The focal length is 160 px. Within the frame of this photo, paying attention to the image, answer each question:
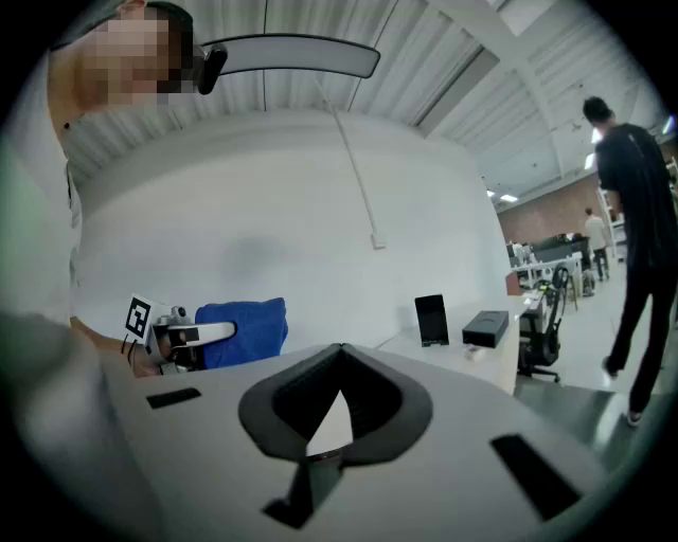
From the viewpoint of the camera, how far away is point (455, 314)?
35.06 inches

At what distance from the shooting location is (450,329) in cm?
73.0

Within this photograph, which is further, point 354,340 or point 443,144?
point 443,144

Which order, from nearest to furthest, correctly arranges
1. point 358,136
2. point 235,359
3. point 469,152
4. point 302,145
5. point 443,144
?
point 235,359 → point 302,145 → point 358,136 → point 443,144 → point 469,152

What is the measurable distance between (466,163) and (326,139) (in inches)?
72.36

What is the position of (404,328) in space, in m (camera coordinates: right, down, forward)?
(0.395, 0.380, 0.919)

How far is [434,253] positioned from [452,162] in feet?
4.17

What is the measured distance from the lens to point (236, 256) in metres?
0.73

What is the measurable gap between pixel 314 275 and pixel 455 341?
76.1 cm

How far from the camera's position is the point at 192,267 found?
65.6 cm

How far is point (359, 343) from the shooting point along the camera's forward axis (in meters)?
0.83

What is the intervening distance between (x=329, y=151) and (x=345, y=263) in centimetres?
78.4

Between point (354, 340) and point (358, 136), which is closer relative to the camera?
point (354, 340)

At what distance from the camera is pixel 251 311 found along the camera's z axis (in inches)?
9.12

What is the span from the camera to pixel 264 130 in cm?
85.9

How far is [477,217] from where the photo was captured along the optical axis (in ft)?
4.42

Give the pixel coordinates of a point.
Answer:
(342, 348)

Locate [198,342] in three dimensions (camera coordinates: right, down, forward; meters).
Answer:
(-0.196, 0.104, 0.166)
